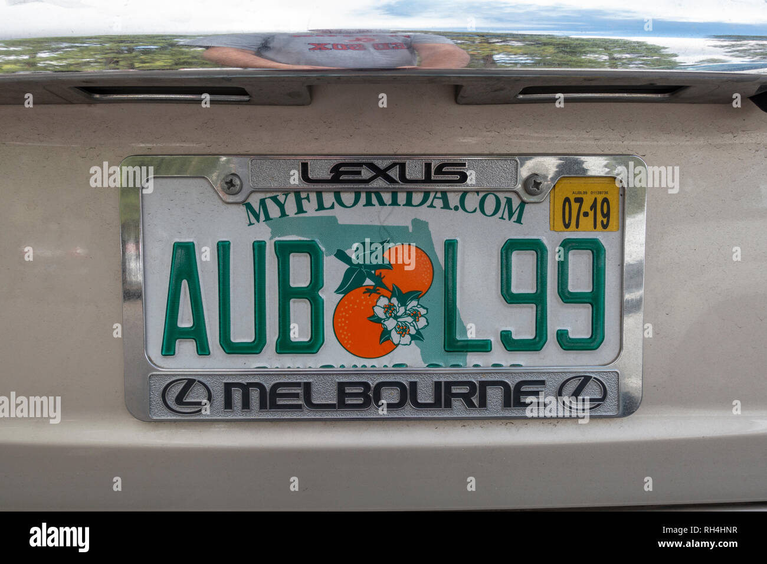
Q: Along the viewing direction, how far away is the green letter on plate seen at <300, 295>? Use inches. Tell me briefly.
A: It's roughly 22.5 in from the lens.
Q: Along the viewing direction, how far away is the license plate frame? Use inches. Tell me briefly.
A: It's roughly 22.8 in from the lens.
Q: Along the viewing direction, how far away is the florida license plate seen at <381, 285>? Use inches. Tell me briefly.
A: It's roughly 22.5 in from the lens.
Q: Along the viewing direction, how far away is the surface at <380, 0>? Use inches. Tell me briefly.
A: It's roughly 20.0 in from the lens.
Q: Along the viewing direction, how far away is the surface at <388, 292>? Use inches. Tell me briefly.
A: It's roughly 22.5 in from the lens.
